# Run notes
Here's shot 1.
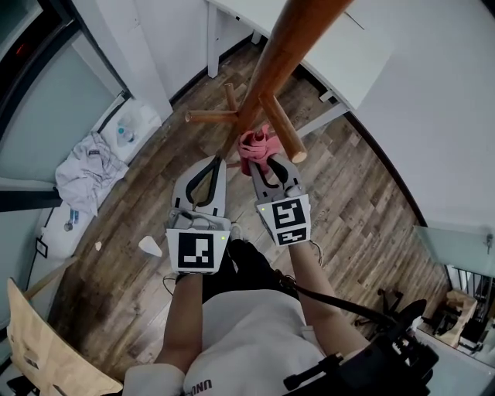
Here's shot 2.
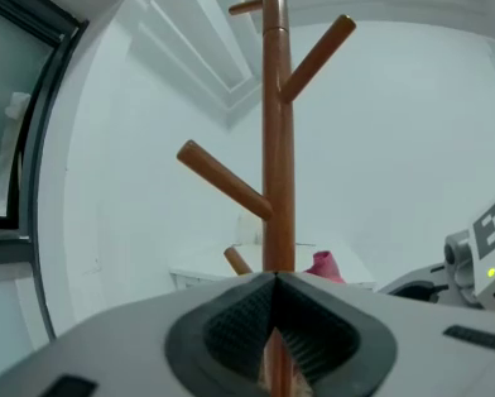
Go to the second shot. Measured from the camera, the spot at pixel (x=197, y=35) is 80cm away.
